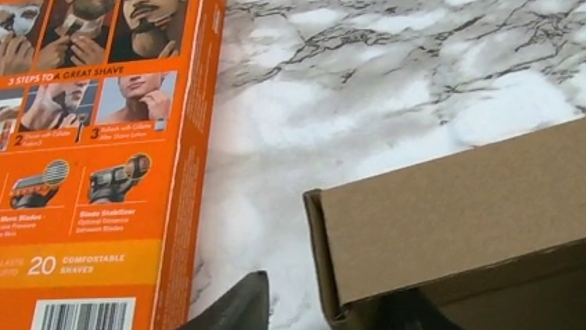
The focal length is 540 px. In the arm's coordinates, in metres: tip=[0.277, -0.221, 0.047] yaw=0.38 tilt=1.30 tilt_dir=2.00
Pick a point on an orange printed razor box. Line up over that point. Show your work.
Orange printed razor box: at (49, 265)
Going straight down, the gripper lands at: (347, 318)
Gap right in the picture ≈ -0.096 m
Gap up in the picture ≈ 0.015 m
Picture right, in the arm's axes = (cos(yaw), sin(yaw)) = (cos(0.38), sin(0.38)) = (0.929, 0.371)
Picture up, in the arm's axes = (-sin(yaw), cos(yaw)) = (-0.371, 0.929)
Move = gap right · picture right + gap up · picture up = -0.096 · (0.929, 0.371) + 0.015 · (-0.371, 0.929) = (-0.095, -0.022) m
Goal = tip + move = (0.277, -0.221) + (-0.095, -0.022) = (0.182, -0.243) m
Distance to move = √((-0.095)² + (-0.022)²) = 0.098 m
Lined up already (within 0.02 m)? 0.098 ≥ 0.02, so no
